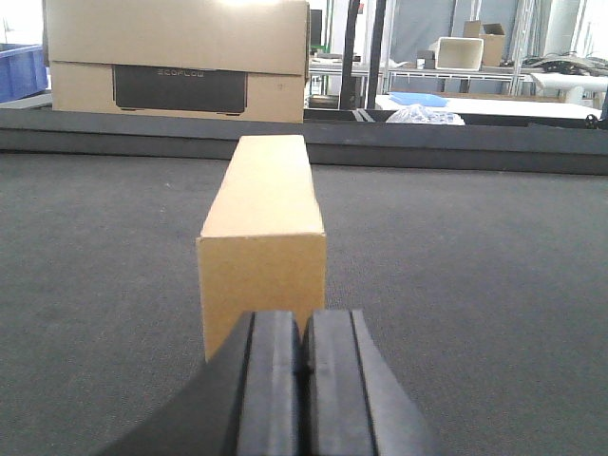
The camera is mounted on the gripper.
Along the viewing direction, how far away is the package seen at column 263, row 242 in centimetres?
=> 19.7 cm.
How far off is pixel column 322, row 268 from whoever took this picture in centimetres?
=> 20.4 cm.
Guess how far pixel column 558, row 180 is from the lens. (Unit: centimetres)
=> 86.8 cm.
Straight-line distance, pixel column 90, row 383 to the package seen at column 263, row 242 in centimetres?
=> 20.8 cm.
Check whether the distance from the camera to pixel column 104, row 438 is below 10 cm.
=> No.
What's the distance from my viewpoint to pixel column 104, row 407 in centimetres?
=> 30.3 cm.
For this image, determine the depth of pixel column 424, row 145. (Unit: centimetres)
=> 89.7 cm.
